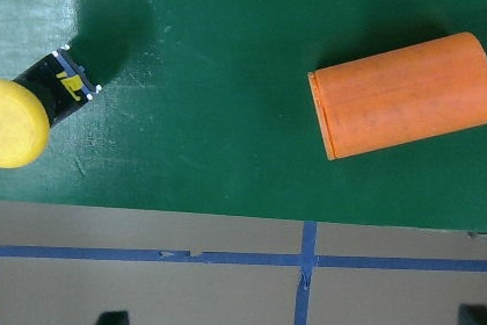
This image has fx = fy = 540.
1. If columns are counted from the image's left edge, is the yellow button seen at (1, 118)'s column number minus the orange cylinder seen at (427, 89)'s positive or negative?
negative
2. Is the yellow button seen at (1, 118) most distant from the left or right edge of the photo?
right
